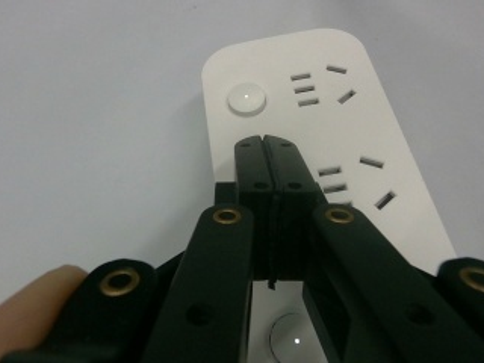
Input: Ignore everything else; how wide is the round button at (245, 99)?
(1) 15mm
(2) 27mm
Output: 1
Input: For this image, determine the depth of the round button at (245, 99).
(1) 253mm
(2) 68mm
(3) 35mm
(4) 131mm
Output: 4
